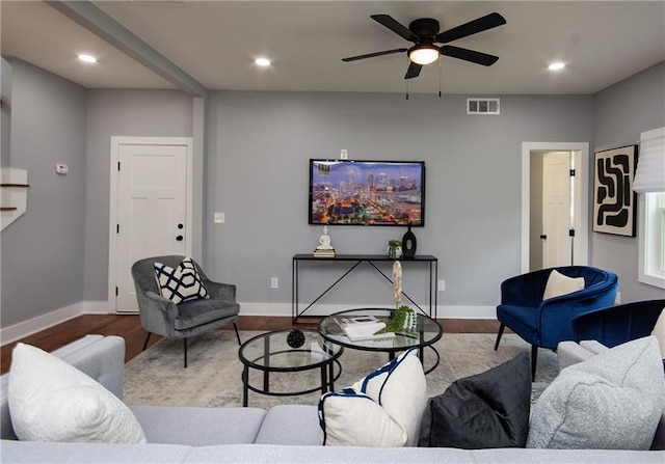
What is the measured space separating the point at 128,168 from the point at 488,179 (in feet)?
13.9

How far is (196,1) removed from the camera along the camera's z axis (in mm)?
2508

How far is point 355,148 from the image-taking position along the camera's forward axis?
4.45 metres

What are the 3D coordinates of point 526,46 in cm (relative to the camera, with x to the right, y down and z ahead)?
(158, -152, 310)

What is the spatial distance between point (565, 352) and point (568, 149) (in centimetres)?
361

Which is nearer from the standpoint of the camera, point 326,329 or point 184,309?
point 326,329

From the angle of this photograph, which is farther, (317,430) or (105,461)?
(317,430)

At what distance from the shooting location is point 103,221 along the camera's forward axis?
4.49 m

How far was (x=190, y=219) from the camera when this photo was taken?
4461mm

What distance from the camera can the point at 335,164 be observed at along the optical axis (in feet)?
14.5

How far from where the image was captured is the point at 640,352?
3.48 feet

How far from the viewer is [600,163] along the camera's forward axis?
4195 millimetres

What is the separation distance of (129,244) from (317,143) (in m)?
2.51

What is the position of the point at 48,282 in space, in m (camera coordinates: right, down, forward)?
(-2.98, 0.53, 3.99)

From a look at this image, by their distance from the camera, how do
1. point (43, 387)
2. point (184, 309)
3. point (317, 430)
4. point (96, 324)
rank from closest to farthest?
point (43, 387)
point (317, 430)
point (184, 309)
point (96, 324)

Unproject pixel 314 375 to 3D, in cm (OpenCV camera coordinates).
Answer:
(-13, 105, 279)

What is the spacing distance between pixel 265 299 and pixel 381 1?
326cm

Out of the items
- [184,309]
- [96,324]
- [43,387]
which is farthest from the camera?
[96,324]

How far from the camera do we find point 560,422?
931mm

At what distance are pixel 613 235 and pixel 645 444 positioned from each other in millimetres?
3805

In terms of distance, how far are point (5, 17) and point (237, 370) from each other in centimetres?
309

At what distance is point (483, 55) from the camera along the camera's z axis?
2.68 meters

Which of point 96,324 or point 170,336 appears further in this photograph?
point 96,324
